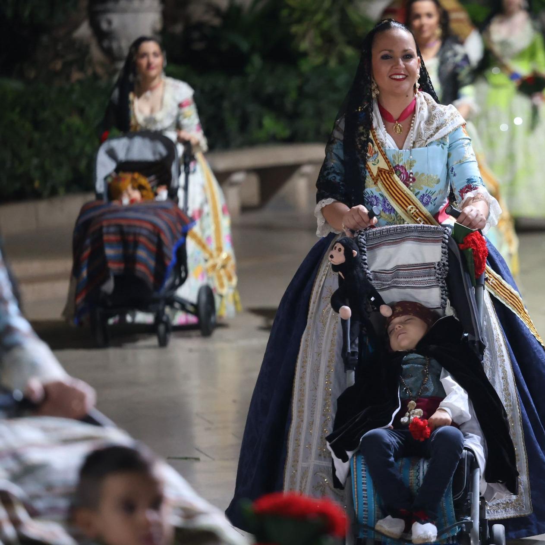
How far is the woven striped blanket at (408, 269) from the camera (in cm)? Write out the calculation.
Edge pixels: (360, 257), (447, 257)
True span: about 28.4 cm
Apparent span = 447 - 360 = 87 px
Focal length: about 2780 px
Distance from the camera = focal length * true span / apparent span = 2780 * 28.4 / 87 = 907.5 cm
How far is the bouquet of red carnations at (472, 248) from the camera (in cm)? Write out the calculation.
Edge pixels: (456, 223), (481, 275)
True span: about 18.8 cm
Apparent span = sqrt((481 - 456)^2 + (275 - 223)^2) = 58 px
Distance from the camera = focal length * true span / apparent span = 2780 * 18.8 / 58 = 901.1 cm
